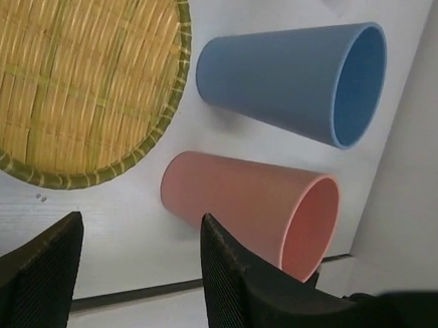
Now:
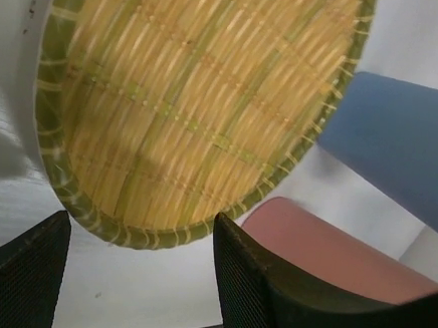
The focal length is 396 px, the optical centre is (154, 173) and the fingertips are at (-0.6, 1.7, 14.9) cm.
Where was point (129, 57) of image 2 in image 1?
[0, 46]
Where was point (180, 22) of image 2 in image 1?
[32, 18]
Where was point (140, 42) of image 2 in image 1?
[5, 35]
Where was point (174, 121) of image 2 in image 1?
[56, 90]
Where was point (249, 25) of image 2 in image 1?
[90, 14]
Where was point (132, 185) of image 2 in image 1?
[34, 139]
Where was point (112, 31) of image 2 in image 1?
out of view
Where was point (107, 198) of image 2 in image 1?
[16, 148]
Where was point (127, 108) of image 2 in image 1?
[12, 82]
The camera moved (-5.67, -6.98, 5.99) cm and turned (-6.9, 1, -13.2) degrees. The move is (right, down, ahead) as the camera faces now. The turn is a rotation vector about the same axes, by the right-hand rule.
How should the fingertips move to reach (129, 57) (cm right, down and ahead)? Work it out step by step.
Same point in image 1: (0, 46)
Lens distortion: small
Corrected for the turn = (0, 46) rotated by (6.9, -1, 13.2) degrees = (24, -45)
Disparity in x = 24 - 129 = -105 px
Pixels from centre = 24 - 154 = -130 px
Depth = (focal length * move right - pixels from centre * move ahead) / disparity = (396 * (-5.67) - (-130) * 5.99) / (-105) = (-2245.32 - (-778.7)) / (-105) = -1466.62 / (-105) = 14.0 cm
Right of the camera = (x - centre x) * depth / focal length = (129 - 154) * 14.0 / 396 = -0.9 cm
Down from the camera = (y - centre y) * depth / focal length = (57 - 173) * 14.0 / 396 = -4.1 cm
From the fingertips = (right, down, depth) - fingertips = (-0.9, -4.1, 14.0) - (-0.6, 1.7, 14.9) = (-0.3, -5.8, -0.9) cm
Is that point where the fingertips would close? no
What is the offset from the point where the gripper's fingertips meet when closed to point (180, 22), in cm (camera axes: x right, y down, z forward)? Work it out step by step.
Same point in image 1: (32, 18)
Lens distortion: small
Corrected for the turn = (32, 18) rotated by (6.9, -1, 13.2) degrees = (64, -67)
Disparity in x = 64 - 180 = -116 px
Pixels from centre = 64 - 154 = -90 px
Depth = (focal length * move right - pixels from centre * move ahead) / disparity = (396 * (-5.67) - (-90) * 5.99) / (-116) = (-2245.32 - (-539.1)) / (-116) = -1706.22 / (-116) = 14.7 cm
Right of the camera = (x - centre x) * depth / focal length = (180 - 154) * 14.7 / 396 = 1.0 cm
Down from the camera = (y - centre y) * depth / focal length = (22 - 173) * 14.7 / 396 = -5.6 cm
From the fingertips = (right, down, depth) - fingertips = (1.0, -5.6, 14.7) - (-0.6, 1.7, 14.9) = (1.6, -7.3, -0.2) cm
Is that point where the fingertips would close? no
